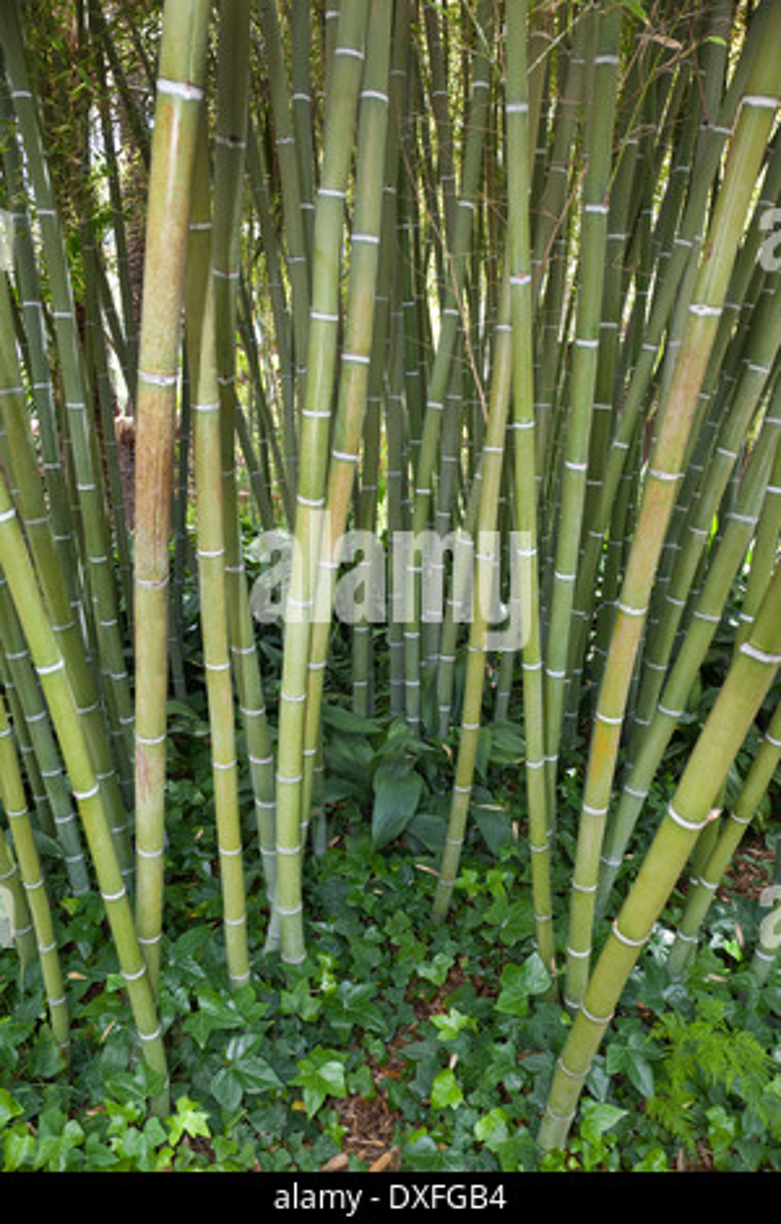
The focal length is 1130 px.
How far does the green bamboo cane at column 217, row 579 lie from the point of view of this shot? 205.4 cm or so.
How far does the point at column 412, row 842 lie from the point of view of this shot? 296.2 cm or so.
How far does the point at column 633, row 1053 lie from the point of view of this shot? 233.1 cm or so.
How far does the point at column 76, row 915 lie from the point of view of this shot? 270.0 cm or so.
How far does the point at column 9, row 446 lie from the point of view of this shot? 217.3 cm or so.
